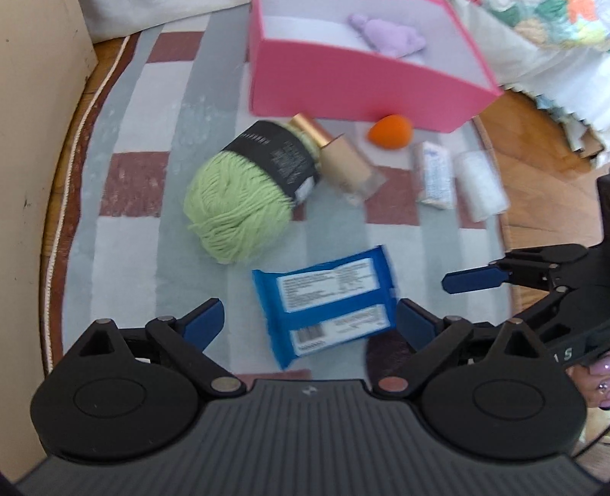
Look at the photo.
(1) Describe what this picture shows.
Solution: A black robotic gripper reaches over a checked rug holding a skein of yarn, a packet with white labels, a small bottle and other little items, with an open box behind them.
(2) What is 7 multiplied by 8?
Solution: 7 multiplied by 8 is 56.
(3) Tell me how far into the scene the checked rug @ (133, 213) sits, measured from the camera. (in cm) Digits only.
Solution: 22.6
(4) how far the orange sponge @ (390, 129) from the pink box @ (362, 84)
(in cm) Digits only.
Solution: 6.5
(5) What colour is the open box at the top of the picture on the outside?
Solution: Bright pink
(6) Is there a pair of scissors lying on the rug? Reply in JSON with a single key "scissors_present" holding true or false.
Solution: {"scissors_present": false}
